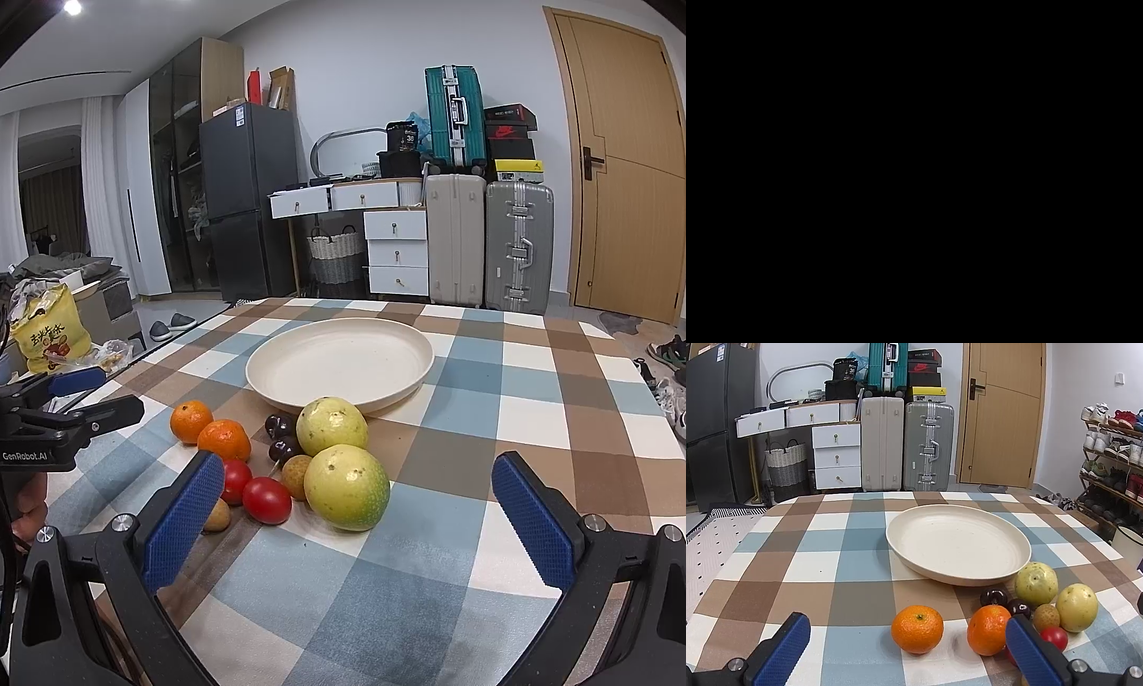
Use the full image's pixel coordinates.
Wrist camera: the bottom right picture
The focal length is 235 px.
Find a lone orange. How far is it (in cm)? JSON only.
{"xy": [917, 629], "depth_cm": 16.6}
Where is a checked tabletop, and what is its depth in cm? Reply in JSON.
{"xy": [837, 571], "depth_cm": 27.2}
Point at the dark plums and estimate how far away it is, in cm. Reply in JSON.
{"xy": [994, 597], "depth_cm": 21.3}
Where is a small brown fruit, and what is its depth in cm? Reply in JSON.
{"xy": [1045, 616], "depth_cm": 18.3}
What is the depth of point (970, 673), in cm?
16.3
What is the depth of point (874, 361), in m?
1.257
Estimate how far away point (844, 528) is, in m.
0.366
